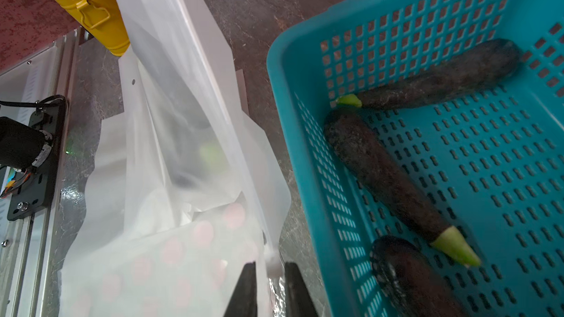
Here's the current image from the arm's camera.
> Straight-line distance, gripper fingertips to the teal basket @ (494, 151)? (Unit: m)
0.241 meters
